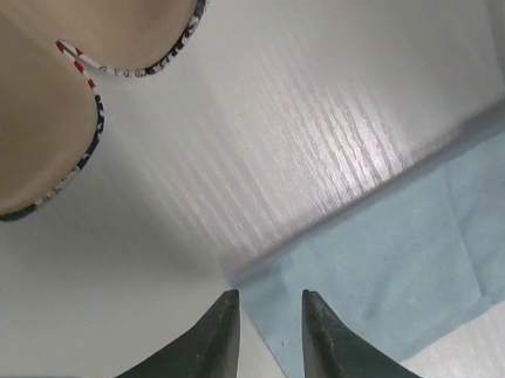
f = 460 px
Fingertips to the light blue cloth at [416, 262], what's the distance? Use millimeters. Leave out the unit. 62
